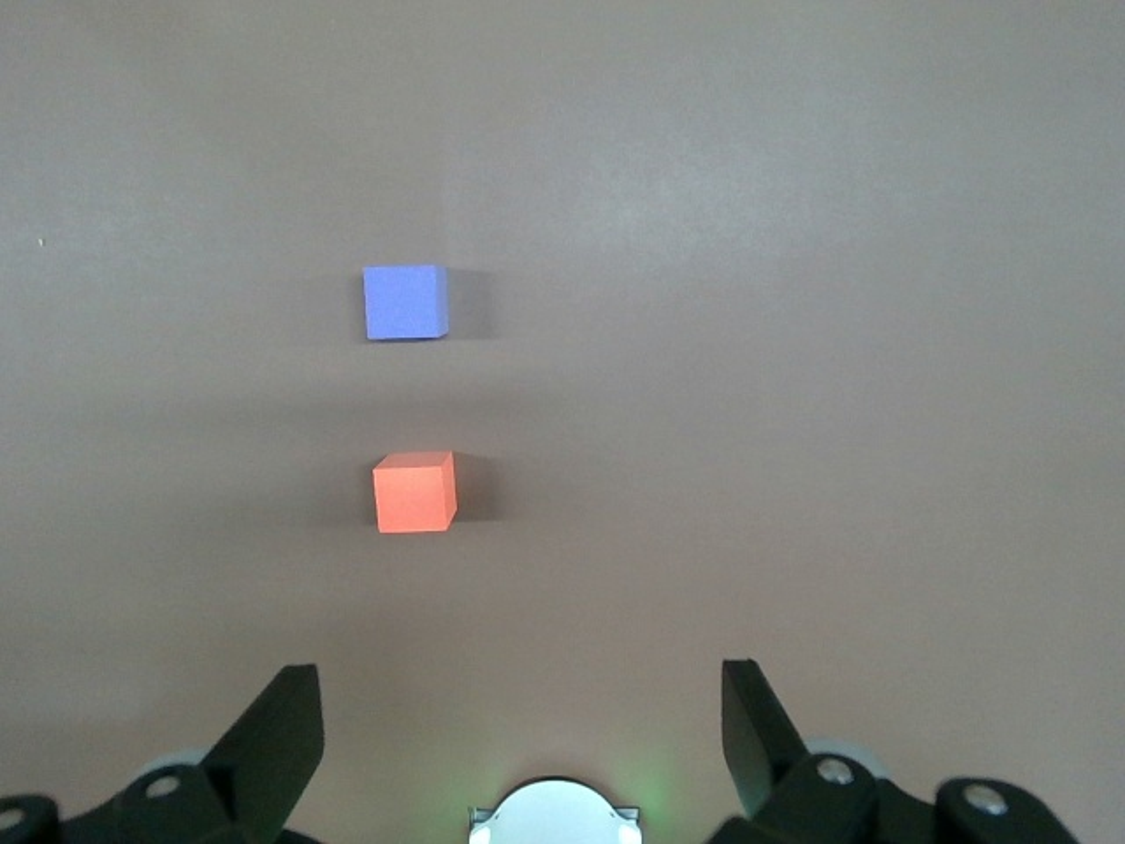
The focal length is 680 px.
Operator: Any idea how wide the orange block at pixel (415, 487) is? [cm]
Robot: Something like 7.0 centimeters.
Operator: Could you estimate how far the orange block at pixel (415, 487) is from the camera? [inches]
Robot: Close to 23.7 inches.
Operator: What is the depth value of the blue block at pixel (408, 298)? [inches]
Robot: About 22.3 inches from the camera.
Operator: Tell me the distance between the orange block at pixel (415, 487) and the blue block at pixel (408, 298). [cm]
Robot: Around 16.5 centimeters, point to point.
